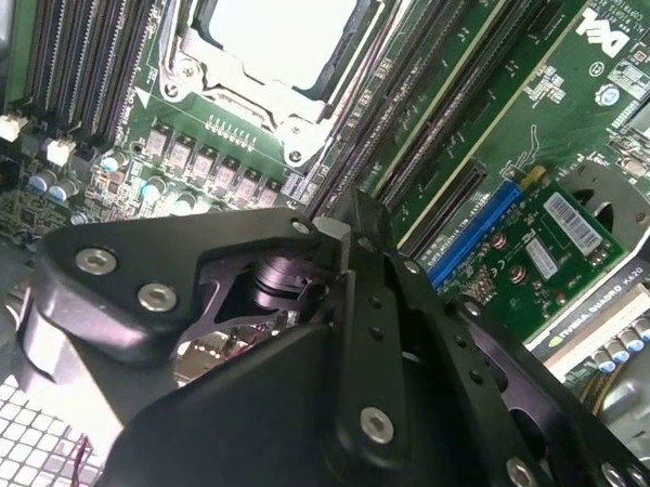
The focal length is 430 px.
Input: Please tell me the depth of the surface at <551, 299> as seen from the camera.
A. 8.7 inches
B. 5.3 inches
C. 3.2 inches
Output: B
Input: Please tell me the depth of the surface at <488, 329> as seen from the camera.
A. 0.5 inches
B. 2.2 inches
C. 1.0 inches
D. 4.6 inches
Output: D
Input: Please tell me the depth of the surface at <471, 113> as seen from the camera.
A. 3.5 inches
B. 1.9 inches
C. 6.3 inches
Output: C
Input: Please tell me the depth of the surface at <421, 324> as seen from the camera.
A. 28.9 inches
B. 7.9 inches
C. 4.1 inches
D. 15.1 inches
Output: C
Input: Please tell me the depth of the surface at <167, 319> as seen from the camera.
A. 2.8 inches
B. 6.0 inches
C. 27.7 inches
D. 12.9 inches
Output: A
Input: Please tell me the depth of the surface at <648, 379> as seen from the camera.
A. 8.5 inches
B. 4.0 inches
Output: A
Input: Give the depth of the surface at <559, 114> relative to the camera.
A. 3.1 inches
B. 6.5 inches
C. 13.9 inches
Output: B
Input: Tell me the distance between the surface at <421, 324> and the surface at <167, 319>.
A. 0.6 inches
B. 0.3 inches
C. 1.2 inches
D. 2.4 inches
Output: D
